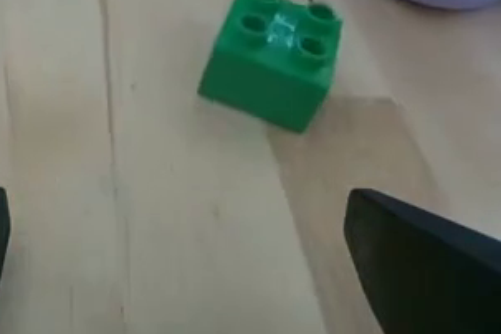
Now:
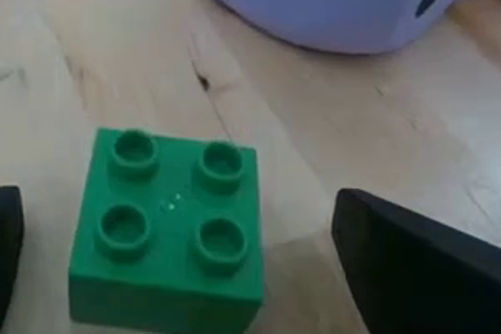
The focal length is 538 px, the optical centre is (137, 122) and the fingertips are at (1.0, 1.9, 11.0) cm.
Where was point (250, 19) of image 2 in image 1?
out of view
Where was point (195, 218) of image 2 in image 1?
[298, 37]
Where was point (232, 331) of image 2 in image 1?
[302, 120]
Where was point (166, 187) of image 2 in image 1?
[282, 18]
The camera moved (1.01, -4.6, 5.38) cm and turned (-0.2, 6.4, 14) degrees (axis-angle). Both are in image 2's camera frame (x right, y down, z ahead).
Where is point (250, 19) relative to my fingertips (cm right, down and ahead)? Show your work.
Same point in image 1: out of view, so can't triangulate
Depth by eye: about 15.4 cm
Right of the camera = (x - centre x) * depth / focal length = (250 - 137) * 15.4 / 538 = 3.2 cm
Down from the camera = (y - centre y) * depth / focal length = (19 - 122) * 15.4 / 538 = -2.9 cm
Offset = (right, down, depth) - fingertips = (3.2, -2.9, 15.4) - (1.0, 1.9, 11.0) = (2.2, -4.8, 4.4) cm
Between the fingers? no
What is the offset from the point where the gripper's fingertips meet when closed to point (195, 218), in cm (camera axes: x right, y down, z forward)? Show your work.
Same point in image 1: (298, 37)
Lens distortion: small
With the camera's turn undone = (298, 37) rotated by (0.2, -6.4, -14) degrees = (210, 9)
Shift in y = 9 - 218 = -209 px
Pixels from centre = 9 - 122 = -113 px
Depth = (focal length * move down - pixels from centre * move ahead) / shift = (538 * (-4.6) - (-113) * 5.38) / (-209) = (-2474.8 - (-607.94)) / (-209) = -1866.86 / (-209) = 8.9 cm
Right of the camera = (x - centre x) * depth / focal length = (195 - 137) * 8.9 / 538 = 1.0 cm
Down from the camera = (y - centre y) * depth / focal length = (218 - 122) * 8.9 / 538 = 1.6 cm
Offset = (right, down, depth) - fingertips = (1.0, 1.6, 8.9) - (1.0, 1.9, 11.0) = (0.0, -0.3, -2.1) cm
Between the fingers? yes
